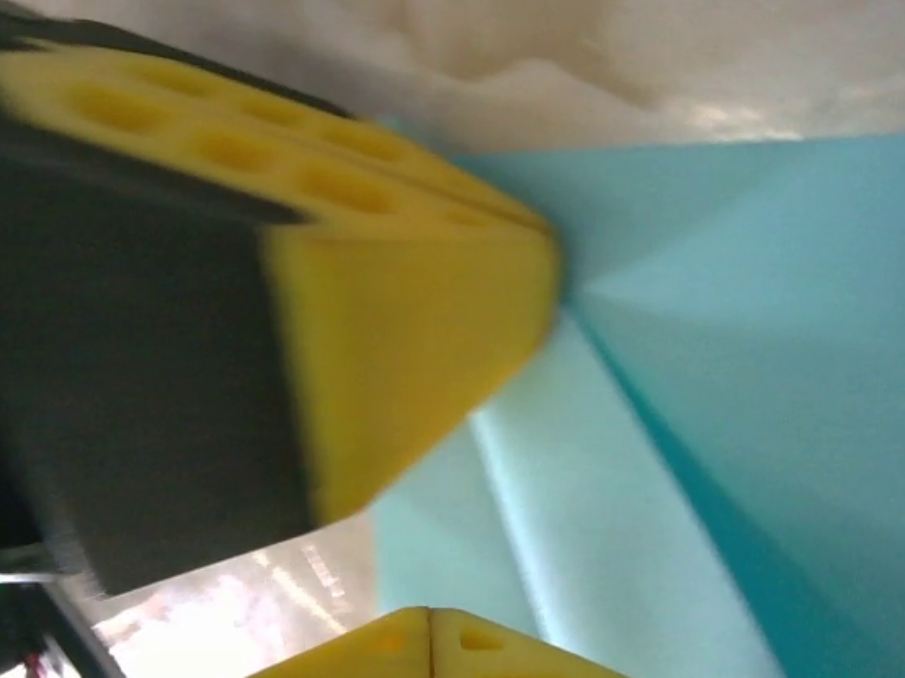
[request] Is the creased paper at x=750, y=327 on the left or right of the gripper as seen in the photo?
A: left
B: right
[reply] B
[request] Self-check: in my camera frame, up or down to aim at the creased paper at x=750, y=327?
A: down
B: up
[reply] B
